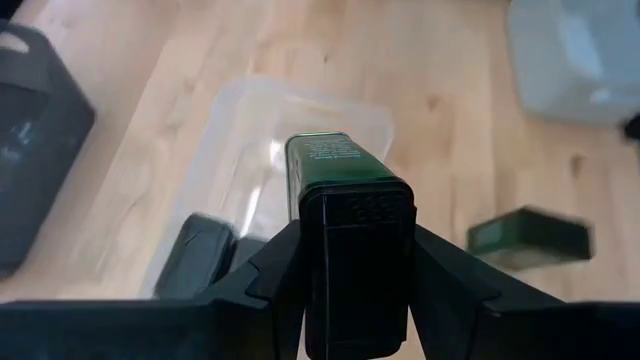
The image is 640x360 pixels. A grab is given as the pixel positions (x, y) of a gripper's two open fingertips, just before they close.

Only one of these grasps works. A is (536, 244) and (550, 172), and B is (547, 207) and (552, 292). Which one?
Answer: B

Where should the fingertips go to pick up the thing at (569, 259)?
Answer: [[519, 286], [530, 200]]

